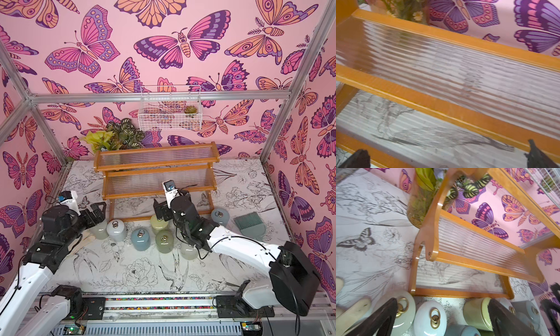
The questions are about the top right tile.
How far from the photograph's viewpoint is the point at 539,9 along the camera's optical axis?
429 millimetres

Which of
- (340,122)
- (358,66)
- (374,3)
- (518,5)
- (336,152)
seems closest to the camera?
(358,66)

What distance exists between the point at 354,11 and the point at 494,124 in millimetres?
312

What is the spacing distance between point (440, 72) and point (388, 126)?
0.598ft

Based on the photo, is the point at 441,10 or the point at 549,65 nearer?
the point at 549,65

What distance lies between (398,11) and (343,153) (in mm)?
297

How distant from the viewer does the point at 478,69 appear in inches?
9.26

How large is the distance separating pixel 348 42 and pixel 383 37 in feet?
0.175

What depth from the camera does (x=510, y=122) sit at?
0.188 m

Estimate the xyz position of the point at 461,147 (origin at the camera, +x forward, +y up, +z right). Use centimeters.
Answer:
(32.5, -10.9, 2.5)

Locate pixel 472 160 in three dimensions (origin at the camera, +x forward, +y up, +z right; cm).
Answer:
(31.2, -12.6, 4.4)

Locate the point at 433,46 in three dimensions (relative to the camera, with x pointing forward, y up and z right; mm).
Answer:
(262, 58, -25)

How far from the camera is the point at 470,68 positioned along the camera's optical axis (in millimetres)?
237

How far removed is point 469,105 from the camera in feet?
0.656

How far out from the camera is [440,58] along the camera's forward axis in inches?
9.73

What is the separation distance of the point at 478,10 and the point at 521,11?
0.125m

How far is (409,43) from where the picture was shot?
26.5 centimetres

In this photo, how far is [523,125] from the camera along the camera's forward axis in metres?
0.187

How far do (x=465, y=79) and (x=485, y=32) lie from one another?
0.362 m

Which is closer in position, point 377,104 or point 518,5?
point 377,104

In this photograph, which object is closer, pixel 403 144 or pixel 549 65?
pixel 549 65

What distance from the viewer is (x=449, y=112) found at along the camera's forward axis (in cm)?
18.8

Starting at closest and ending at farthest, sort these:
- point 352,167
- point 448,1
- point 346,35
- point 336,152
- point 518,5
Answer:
point 352,167 < point 346,35 < point 336,152 < point 518,5 < point 448,1
